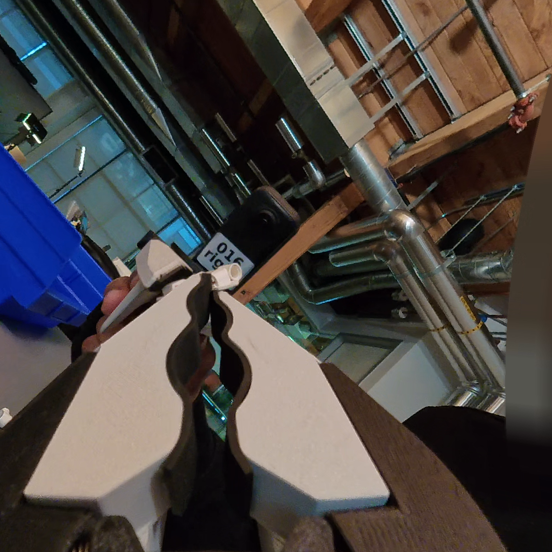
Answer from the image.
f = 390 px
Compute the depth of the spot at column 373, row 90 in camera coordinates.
about 3.46 metres
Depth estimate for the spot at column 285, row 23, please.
about 2.68 metres
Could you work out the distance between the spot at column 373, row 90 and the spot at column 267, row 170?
about 1.54 metres
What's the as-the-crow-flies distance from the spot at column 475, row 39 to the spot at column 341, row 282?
about 2.03 metres
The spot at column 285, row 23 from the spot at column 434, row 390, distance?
about 2.89 metres
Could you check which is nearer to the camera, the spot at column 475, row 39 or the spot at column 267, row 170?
the spot at column 475, row 39
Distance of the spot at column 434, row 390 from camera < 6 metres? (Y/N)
Y
